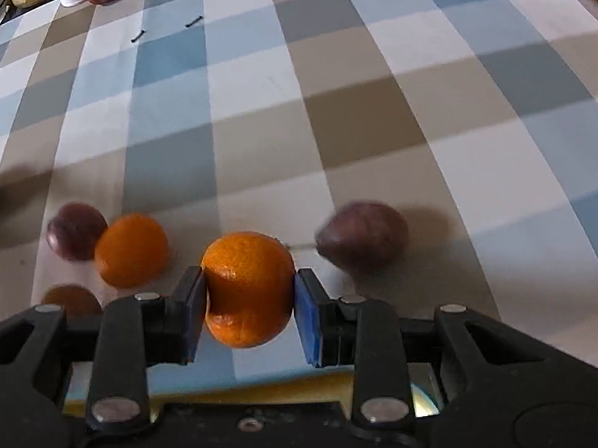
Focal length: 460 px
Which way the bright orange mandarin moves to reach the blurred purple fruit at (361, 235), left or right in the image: right.
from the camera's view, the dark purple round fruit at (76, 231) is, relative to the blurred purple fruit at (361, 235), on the left.
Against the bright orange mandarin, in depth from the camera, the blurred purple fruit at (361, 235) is farther.
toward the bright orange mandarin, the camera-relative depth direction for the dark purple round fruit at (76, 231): closer
